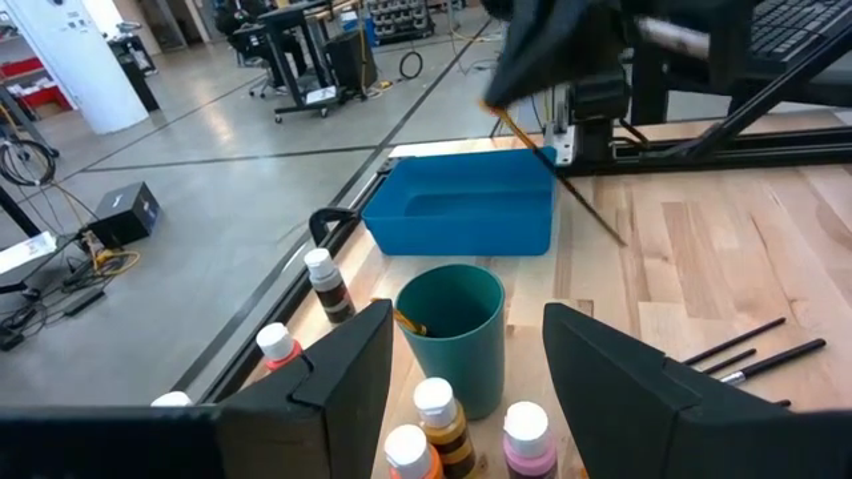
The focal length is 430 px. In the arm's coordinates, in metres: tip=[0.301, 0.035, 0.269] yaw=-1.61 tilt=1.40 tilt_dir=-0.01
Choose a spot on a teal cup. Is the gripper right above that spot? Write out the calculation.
Teal cup: at (450, 298)
Spot straight below the gripper: below the picture
Gap right in the picture ≈ -0.019 m
Gap up in the picture ≈ 0.216 m
Picture right, in the arm's axes = (cos(yaw), sin(yaw)) = (cos(-1.61), sin(-1.61)) = (-0.039, -0.999)
Picture up, in the arm's axes = (-sin(yaw), cos(yaw)) = (0.999, -0.039)
Move = gap right × picture right + gap up × picture up = -0.019 × (-0.039, -0.999) + 0.216 × (0.999, -0.039) = (0.217, 0.011) m
Goal = tip + move = (0.301, 0.035) + (0.217, 0.011) = (0.518, 0.046) m
Length of the move = √(0.217² + 0.011²) = 0.217 m
Lined up (within 0.02 m)? 0.217 ≥ 0.02, so no
